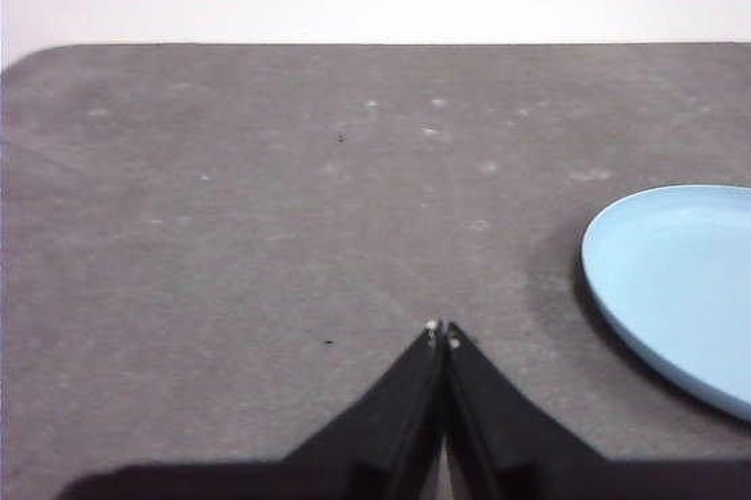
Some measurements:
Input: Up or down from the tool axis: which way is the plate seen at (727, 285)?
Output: down
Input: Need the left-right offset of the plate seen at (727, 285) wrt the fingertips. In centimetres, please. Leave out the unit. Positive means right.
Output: +16.1
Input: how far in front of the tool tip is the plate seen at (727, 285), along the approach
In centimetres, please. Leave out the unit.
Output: 19.9
